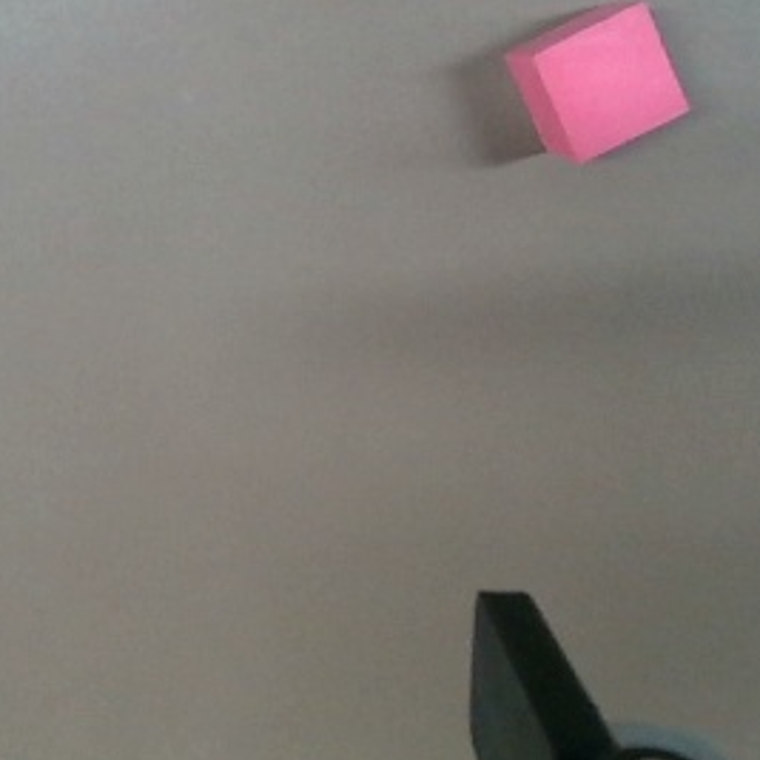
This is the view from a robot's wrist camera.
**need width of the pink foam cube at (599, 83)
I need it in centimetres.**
6.8 centimetres

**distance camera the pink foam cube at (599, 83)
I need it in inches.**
21.1 inches

